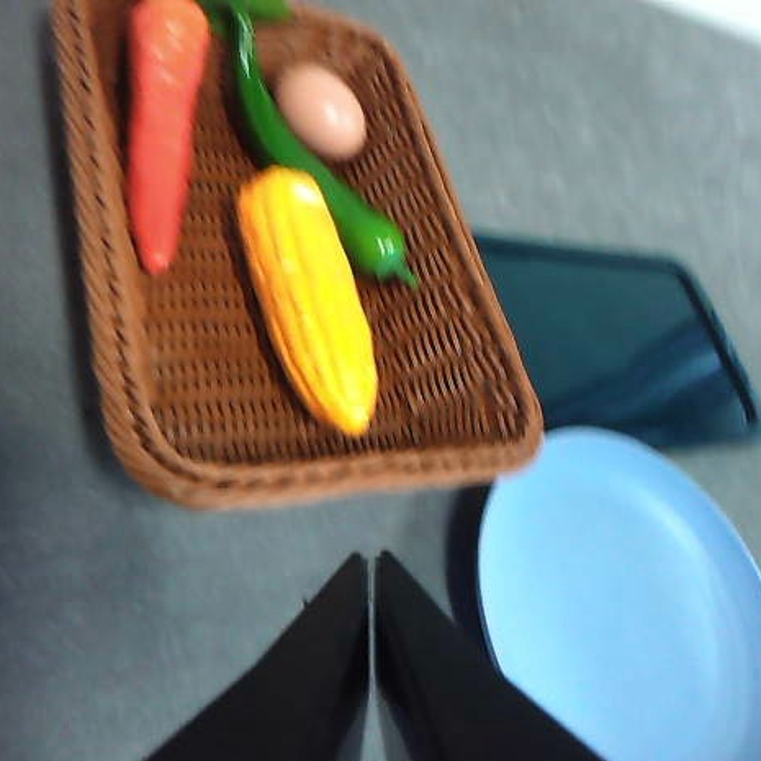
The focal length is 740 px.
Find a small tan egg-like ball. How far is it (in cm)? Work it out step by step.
Position in the image: (321, 110)
Edges: (285, 68), (359, 151)
Apparent span = √((359 − 285)² + (151 − 68)²) = 111 px
Actual span ≈ 6.3 cm
Distance from the camera = focal length × actual span / apparent span = 740 × 6.3 / 111 = 42.0 cm
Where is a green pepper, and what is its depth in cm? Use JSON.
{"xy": [364, 229], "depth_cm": 38.8}
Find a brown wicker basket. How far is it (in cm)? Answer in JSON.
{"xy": [99, 313], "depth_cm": 27.2}
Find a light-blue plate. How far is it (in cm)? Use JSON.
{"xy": [629, 596], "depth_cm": 40.5}
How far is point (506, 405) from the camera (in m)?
0.35
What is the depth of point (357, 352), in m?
0.33
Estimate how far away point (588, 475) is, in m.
0.43
